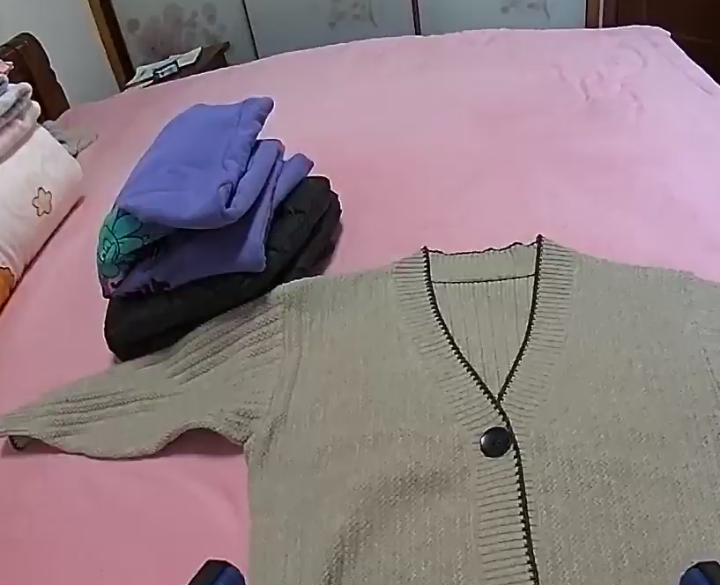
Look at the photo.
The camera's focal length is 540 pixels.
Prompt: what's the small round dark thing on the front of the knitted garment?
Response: it's a button.

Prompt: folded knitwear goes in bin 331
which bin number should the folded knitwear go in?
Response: bin 331

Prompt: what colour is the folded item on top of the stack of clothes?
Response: purple

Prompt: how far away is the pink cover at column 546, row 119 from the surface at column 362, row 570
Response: 33.7 inches

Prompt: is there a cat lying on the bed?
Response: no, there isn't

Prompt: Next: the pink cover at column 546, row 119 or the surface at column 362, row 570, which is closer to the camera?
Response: the surface at column 362, row 570

